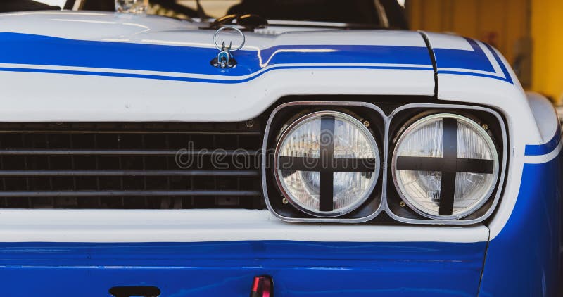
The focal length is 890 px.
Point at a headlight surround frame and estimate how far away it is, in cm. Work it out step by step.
Pixel: (386, 145)
Edge pixels: (263, 166), (508, 155)
Apparent size = sqrt((508 - 263)^2 + (166 - 155)^2) = 245 px
Actual size: about 33.8 cm
Depth = focal length * actual size / apparent size = 890 * 33.8 / 245 = 122.8 cm
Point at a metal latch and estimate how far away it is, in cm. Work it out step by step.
Pixel: (226, 51)
Edge pixels: (222, 68), (232, 27)
Apparent size = sqrt((232 - 222)^2 + (68 - 27)^2) = 42 px
Actual size: about 6.0 cm
Depth = focal length * actual size / apparent size = 890 * 6.0 / 42 = 127.1 cm
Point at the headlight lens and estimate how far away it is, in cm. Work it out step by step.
Pixel: (445, 167)
Edge pixels: (397, 144), (494, 188)
Apparent size = sqrt((494 - 397)^2 + (188 - 144)^2) = 107 px
Actual size: about 14.6 cm
Depth = focal length * actual size / apparent size = 890 * 14.6 / 107 = 121.4 cm
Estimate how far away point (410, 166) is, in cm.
121.7
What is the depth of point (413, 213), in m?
1.241
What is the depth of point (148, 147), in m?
1.279
